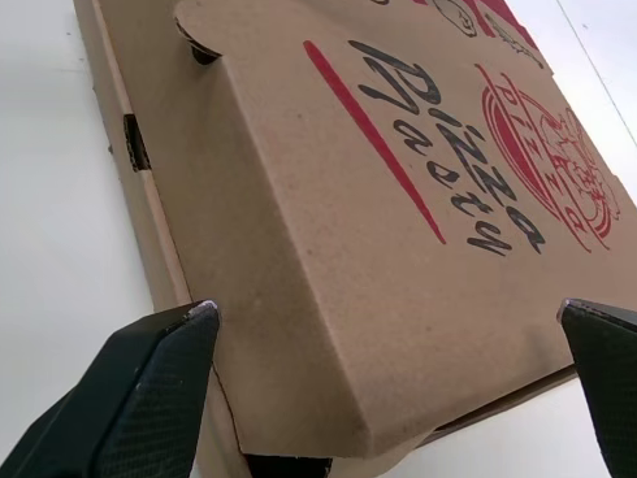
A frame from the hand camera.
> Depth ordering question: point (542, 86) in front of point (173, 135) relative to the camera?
No.
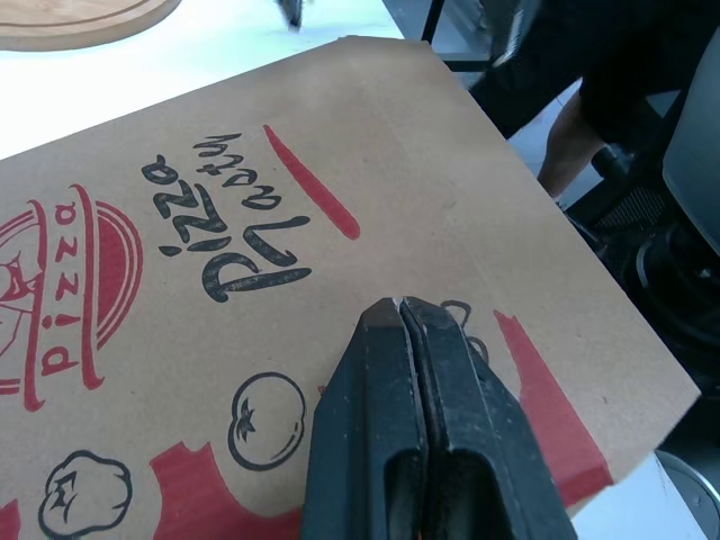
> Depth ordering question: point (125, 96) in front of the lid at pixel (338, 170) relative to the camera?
No.
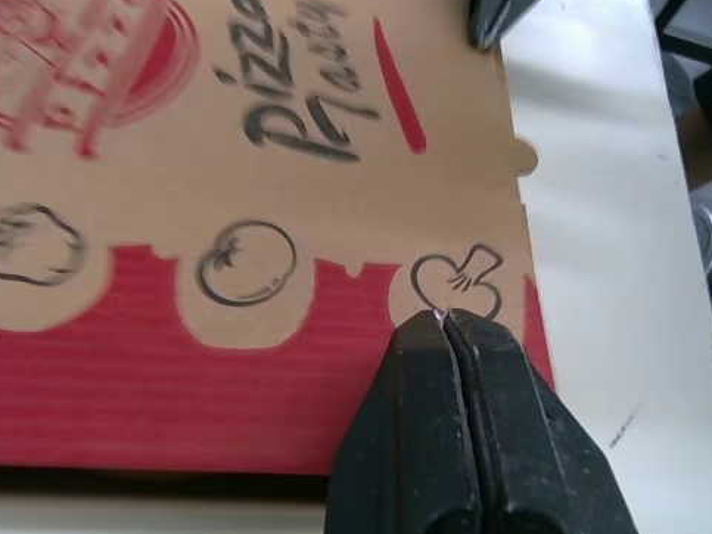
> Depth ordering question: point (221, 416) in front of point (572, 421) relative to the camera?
No.
